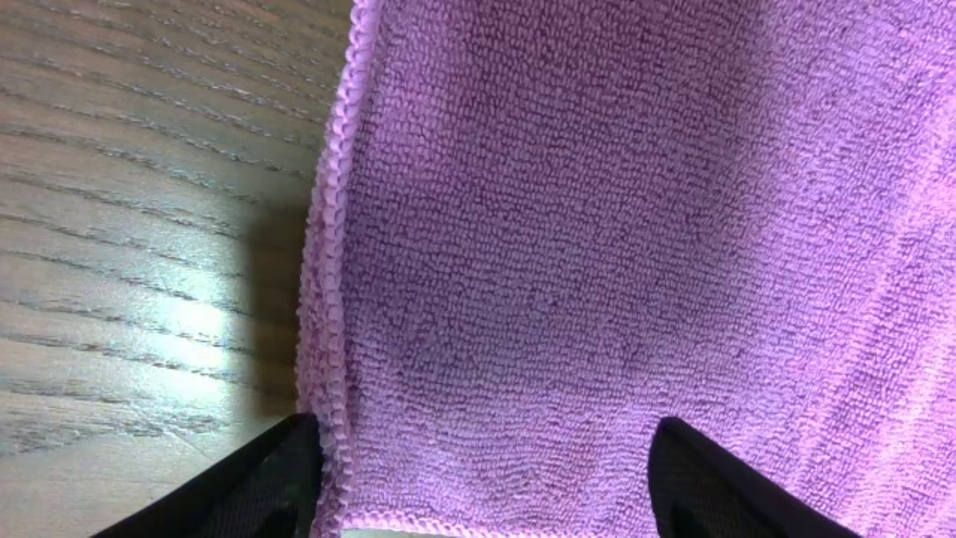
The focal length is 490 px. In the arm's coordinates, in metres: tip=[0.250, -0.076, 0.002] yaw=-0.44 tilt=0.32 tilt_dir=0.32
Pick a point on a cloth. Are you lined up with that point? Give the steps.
Cloth: pixel (632, 217)
Spot straight below the gripper: (464, 408)
Gap right in the image ≈ 0.037 m
Gap up in the image ≈ 0.042 m
Image right, in the arm's axes = (cos(yaw), sin(yaw)) = (cos(-0.44), sin(-0.44)) = (0.905, -0.426)
Image up, in the arm's axes = (-sin(yaw), cos(yaw)) = (0.426, 0.905)
Move = gap right · image right + gap up · image up = 0.037 · (0.905, -0.426) + 0.042 · (0.426, 0.905) = (0.051, 0.022) m
Goal = tip + move = (0.250, -0.076) + (0.051, 0.022) = (0.301, -0.054) m
Length of the move = √(0.051² + 0.022²) = 0.056 m
Lined up (within 0.02 m)? 0.056 ≥ 0.02, so no
